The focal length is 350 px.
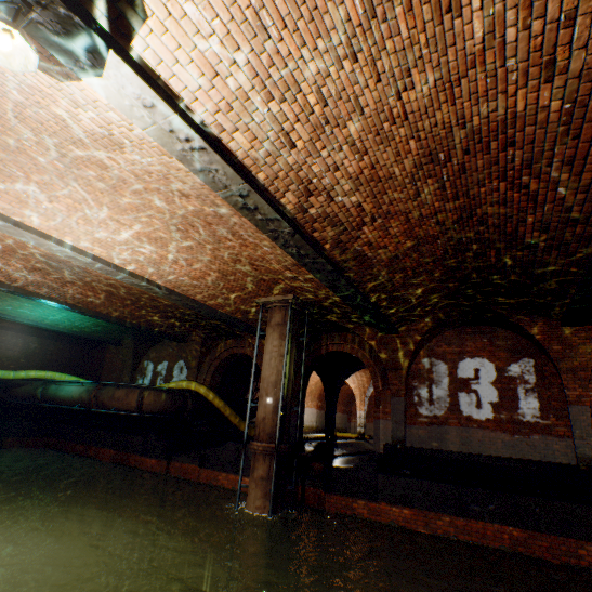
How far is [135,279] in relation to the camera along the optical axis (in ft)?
29.4

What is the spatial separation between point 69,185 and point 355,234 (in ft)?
16.7

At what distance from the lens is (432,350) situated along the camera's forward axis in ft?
39.6

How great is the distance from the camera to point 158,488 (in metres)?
13.1

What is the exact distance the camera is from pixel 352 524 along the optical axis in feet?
30.8

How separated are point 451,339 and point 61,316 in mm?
16210

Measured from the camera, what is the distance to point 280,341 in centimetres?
1035

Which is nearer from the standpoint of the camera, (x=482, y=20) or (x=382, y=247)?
(x=482, y=20)

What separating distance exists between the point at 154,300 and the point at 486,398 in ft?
37.6

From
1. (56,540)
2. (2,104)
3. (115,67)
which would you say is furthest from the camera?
(56,540)

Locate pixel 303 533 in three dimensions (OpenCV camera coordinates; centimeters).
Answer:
(23, 714, 1013)

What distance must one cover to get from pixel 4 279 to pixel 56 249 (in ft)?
15.2

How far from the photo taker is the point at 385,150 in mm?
4725

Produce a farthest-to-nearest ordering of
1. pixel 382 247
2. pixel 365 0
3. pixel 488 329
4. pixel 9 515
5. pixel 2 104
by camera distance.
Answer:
pixel 9 515 → pixel 488 329 → pixel 382 247 → pixel 2 104 → pixel 365 0

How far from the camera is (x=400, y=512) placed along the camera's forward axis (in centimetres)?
891

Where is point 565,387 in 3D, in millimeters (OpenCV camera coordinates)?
(7691, 2634, 9687)

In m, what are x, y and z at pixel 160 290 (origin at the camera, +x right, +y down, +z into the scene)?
(-3.72, -0.13, 9.60)

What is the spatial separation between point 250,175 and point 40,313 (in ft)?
47.9

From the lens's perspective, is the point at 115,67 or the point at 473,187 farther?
the point at 473,187

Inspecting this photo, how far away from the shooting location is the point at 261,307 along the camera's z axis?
431 inches

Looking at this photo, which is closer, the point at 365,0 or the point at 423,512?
the point at 365,0

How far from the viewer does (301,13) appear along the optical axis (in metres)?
3.26

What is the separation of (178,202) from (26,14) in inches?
131
